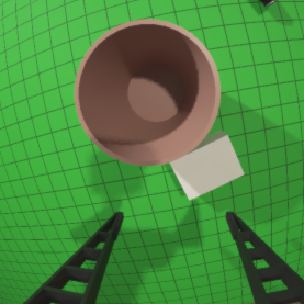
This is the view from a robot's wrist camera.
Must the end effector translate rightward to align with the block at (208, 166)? Yes.
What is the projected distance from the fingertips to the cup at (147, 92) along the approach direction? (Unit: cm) Looking down the gripper's axis, the fingertips are behind the cup at (147, 92) by 7.9 centimeters.
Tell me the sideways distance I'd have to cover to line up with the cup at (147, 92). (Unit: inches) The sideways correction needed to align the end effector with the cup at (147, 92) is 1.0 inches to the left.
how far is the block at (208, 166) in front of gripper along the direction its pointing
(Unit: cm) Counting only the direction the gripper points, the block at (208, 166) is ahead of the jaw tips by 5.1 centimeters.
